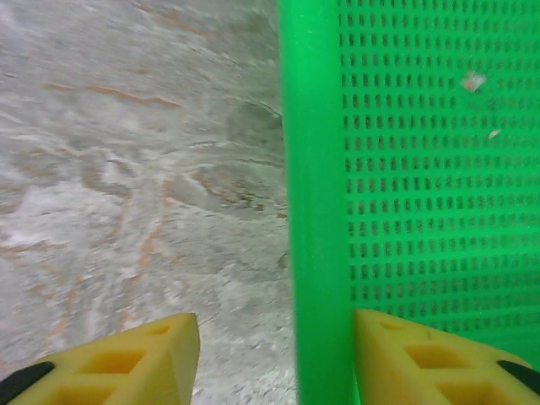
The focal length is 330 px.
Give the depth of the green basket at (317, 211) relative to the camera.
[a] 8.8 cm
[b] 19.3 cm
[c] 4.1 cm
a
Please report the distance between the lens and pixel (204, 234).
[a] 17.2 cm
[b] 10.8 cm
a
Which is closest to the camera between pixel (163, 363) and pixel (223, 209)?
[a] pixel (223, 209)
[b] pixel (163, 363)
b
Find the distance between pixel (307, 341) and the camera.
[a] 8.8 cm
[b] 16.7 cm
[c] 60.7 cm
[d] 31.8 cm
a
In this picture, how far from the camera is pixel (246, 201)?
[a] 35.6 cm
[b] 17.6 cm
b
